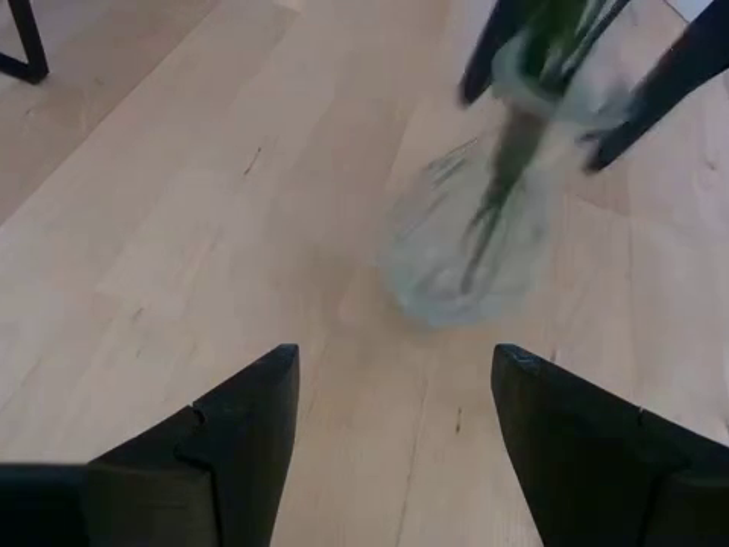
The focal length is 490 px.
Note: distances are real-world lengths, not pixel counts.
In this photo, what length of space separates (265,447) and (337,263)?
15.3 cm

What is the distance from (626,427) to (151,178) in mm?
219

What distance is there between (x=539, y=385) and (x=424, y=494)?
0.381 ft

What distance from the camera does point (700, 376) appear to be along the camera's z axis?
24.8 centimetres

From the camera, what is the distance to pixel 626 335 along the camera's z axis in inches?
9.87

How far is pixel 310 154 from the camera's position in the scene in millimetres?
262

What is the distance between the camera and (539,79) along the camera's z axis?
0.136 m

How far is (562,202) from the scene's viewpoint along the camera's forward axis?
29.4 cm

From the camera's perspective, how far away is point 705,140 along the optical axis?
0.376m

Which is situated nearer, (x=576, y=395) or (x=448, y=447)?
(x=576, y=395)

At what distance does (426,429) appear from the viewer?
0.195 meters

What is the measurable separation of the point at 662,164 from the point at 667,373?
0.548ft

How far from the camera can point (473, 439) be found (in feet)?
0.648

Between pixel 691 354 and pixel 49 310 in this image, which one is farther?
pixel 691 354

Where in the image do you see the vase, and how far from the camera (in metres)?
(471,251), 0.187 metres

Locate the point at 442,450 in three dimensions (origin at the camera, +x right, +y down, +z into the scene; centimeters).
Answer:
(3.0, 6.9, 19.2)

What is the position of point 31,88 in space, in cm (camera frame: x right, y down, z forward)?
(-16.8, -9.3, 23.6)

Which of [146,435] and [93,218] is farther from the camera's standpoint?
[93,218]
